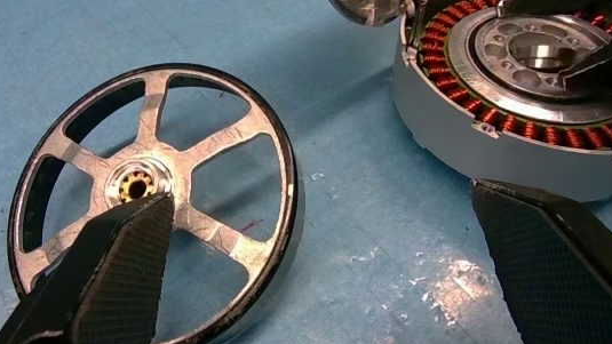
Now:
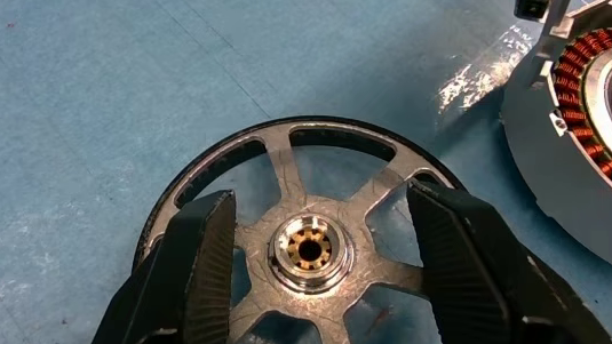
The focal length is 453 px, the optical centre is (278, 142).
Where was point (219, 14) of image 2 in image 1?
[173, 20]
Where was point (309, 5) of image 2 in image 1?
[247, 11]
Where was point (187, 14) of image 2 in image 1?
[149, 20]
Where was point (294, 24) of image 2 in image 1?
[231, 24]
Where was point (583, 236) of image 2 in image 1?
[442, 158]
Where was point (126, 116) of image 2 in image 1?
[86, 84]
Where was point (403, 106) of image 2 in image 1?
[309, 76]
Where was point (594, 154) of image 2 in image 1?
[446, 85]
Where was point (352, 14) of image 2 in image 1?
[282, 15]
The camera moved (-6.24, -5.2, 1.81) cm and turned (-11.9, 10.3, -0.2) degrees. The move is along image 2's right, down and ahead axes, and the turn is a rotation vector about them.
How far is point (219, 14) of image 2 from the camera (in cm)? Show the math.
In image 1: (173, 20)
Lens distortion: small
Without the rotation = (173, 20) rotated by (11.9, -10.3, 0.2) degrees = (69, -101)
Shift in x = 69 - 219 = -150 px
Pixels from centre = 69 - 278 = -209 px
Depth = (focal length * move right - pixels from centre * move ahead) / shift = (453 * (-6.24) - (-209) * 1.81) / (-150) = (-2826.72 - (-378.29)) / (-150) = -2448.43 / (-150) = 16.3 cm
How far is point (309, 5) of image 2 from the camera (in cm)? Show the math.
In image 1: (247, 11)
Lens distortion: small
Without the rotation = (247, 11) rotated by (11.9, -10.3, 0.2) degrees = (157, -106)
Shift in x = 157 - 309 = -152 px
Pixels from centre = 157 - 278 = -121 px
Depth = (focal length * move right - pixels from centre * move ahead) / shift = (453 * (-6.24) - (-121) * 1.81) / (-152) = (-2826.72 - (-219.01)) / (-152) = -2607.71 / (-152) = 17.2 cm
